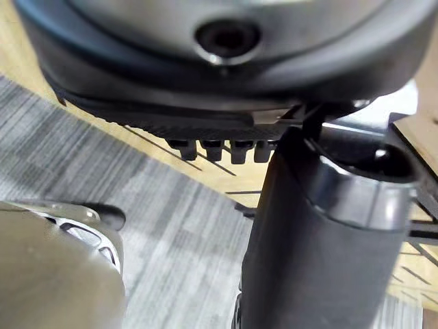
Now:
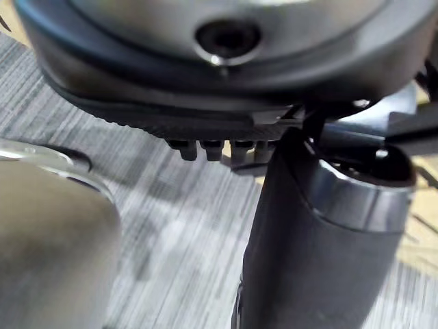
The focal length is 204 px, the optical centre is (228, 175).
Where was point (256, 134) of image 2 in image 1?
on the gripper
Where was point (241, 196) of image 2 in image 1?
hidden
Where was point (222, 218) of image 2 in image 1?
hidden
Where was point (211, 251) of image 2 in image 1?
hidden
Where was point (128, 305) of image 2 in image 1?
out of view
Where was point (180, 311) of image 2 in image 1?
out of view
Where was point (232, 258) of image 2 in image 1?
hidden
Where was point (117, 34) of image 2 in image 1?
on the gripper
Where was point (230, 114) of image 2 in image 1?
on the gripper
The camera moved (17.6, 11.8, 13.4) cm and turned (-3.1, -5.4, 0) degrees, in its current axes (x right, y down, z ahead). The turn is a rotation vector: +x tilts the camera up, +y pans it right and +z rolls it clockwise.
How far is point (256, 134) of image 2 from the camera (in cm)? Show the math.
Match in image 1: it moves with the camera, so can't triangulate
Depth ≈ 8.0 cm
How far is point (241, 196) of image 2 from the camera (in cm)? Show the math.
Match in image 1: hidden, so can't triangulate
Depth ≈ 63.9 cm
